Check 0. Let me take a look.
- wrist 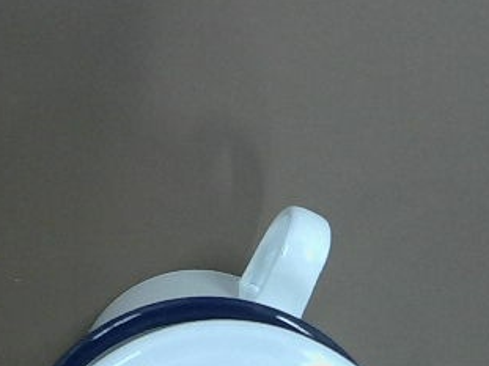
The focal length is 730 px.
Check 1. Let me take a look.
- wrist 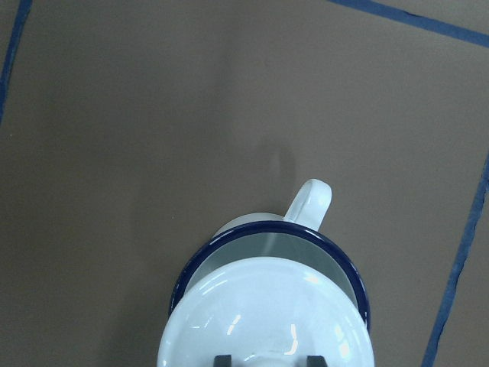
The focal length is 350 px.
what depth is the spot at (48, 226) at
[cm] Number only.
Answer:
29
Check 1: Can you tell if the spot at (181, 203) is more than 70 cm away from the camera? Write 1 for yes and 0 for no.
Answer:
0
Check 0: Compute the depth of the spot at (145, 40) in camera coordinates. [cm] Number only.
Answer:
29
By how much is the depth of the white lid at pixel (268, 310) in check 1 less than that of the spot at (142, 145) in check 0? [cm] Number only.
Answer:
14
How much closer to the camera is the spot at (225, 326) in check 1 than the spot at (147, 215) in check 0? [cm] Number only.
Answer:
14
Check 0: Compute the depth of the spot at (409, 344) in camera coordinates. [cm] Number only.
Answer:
31
